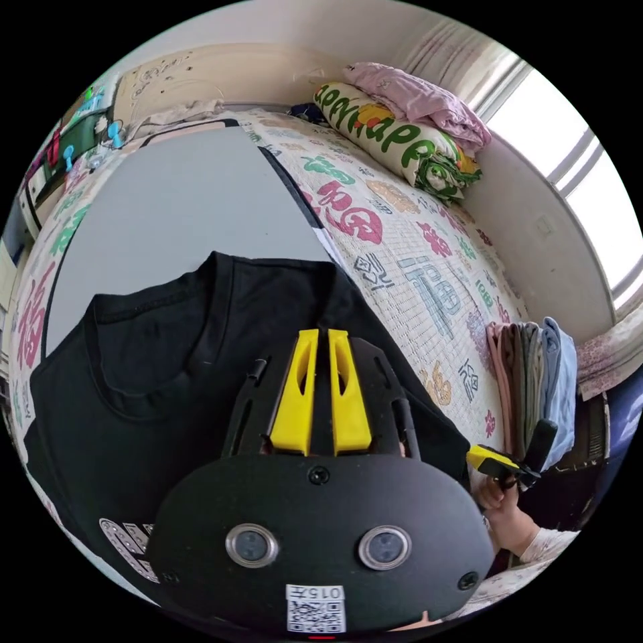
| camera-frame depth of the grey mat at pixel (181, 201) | 12.3 inches |
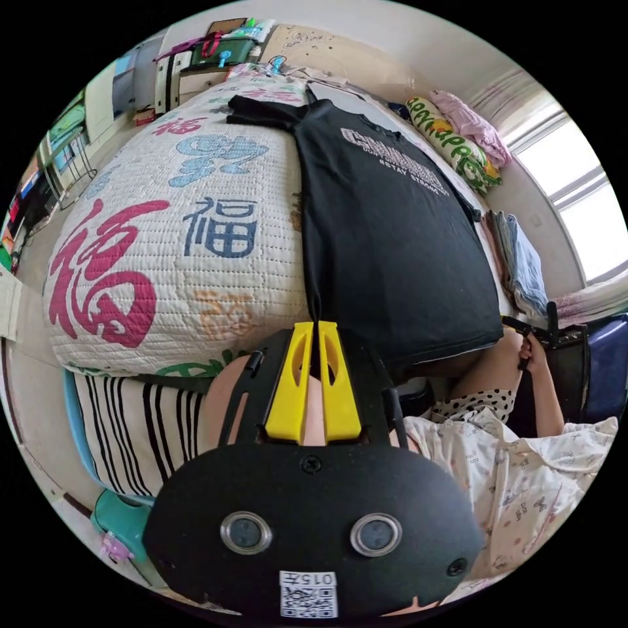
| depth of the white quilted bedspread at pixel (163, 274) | 8.2 inches |
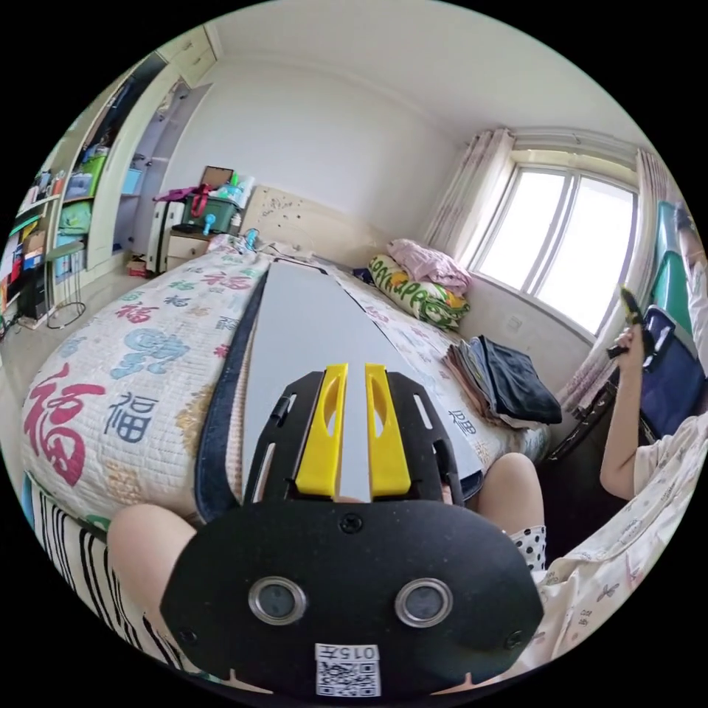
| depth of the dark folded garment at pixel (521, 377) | 41.3 inches |
